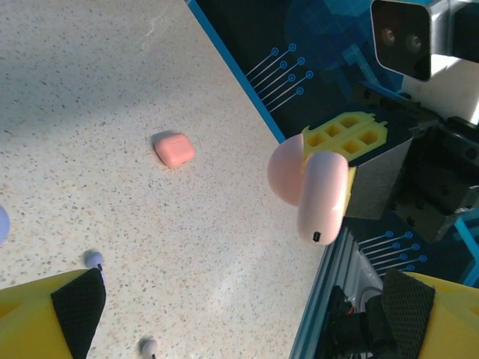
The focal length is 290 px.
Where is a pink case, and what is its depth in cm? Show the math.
Position in the image: (175, 149)
Edge pixels: (167, 137), (182, 162)
Apparent size = sqrt((182 - 167)^2 + (162 - 137)^2) = 29 px
Real size ≈ 4.1 cm
Depth = focal length * real size / apparent size = 290 * 4.1 / 29 = 41.0 cm
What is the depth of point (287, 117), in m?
0.737
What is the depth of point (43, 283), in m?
0.077
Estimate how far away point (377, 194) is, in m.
0.168
